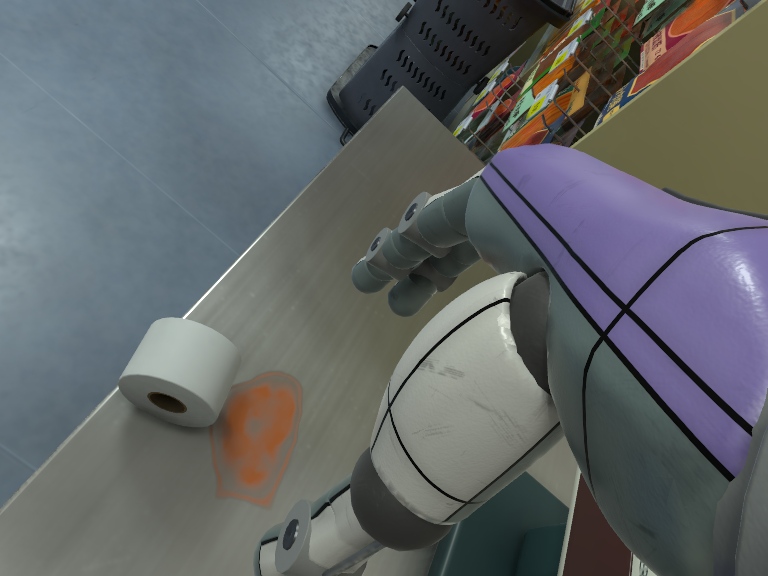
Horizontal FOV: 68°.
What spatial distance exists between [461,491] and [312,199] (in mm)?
456

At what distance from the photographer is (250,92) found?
1.857 m

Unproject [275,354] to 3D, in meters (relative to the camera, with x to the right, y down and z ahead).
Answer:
(-0.083, 0.051, 0.437)

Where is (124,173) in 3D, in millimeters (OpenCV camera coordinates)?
(-670, -295, 1467)

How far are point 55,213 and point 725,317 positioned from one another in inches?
59.12

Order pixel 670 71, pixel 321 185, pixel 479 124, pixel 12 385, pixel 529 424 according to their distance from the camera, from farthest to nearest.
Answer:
pixel 479 124, pixel 12 385, pixel 670 71, pixel 321 185, pixel 529 424

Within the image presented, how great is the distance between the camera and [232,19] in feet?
6.441

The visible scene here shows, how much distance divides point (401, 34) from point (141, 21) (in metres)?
0.799

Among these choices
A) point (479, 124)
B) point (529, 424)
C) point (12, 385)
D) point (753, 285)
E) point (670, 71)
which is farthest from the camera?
point (479, 124)

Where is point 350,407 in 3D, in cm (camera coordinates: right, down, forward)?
(-2.7, 9.6, 45.4)

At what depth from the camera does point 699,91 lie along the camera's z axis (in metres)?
0.645

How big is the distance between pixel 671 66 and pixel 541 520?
57.3cm

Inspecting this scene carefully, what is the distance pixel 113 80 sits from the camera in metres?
1.573

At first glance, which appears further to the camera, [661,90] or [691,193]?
[691,193]

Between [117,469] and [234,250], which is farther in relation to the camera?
[234,250]

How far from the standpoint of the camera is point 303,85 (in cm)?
202.4

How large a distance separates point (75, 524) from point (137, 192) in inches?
50.89

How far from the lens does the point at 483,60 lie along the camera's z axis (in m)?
1.780

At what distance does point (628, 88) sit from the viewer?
80.7 centimetres

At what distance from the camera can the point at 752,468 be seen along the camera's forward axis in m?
0.053

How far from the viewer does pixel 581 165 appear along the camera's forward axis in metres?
0.109

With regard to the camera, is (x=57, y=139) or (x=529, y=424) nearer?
(x=529, y=424)

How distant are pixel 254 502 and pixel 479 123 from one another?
1.194 metres
